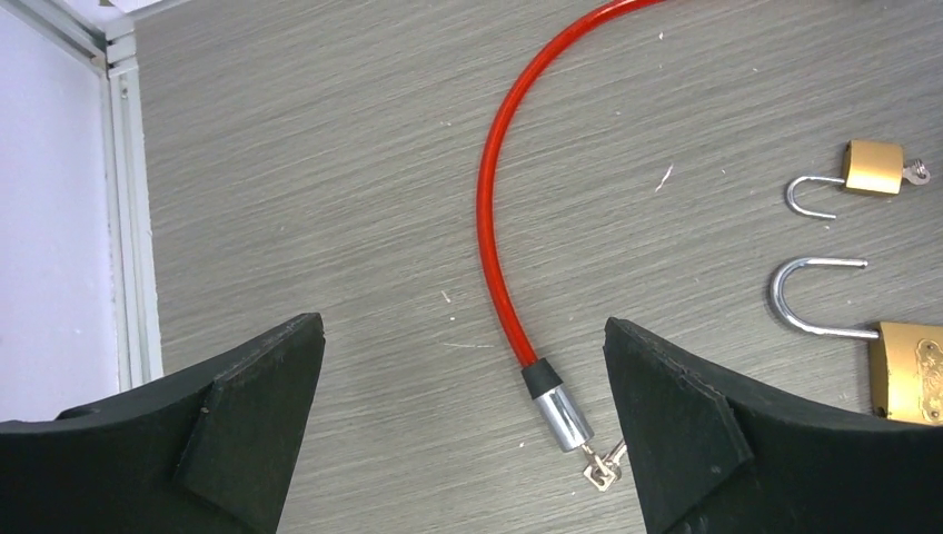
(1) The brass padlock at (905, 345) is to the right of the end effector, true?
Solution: Yes.
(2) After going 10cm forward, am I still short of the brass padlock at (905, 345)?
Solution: No.
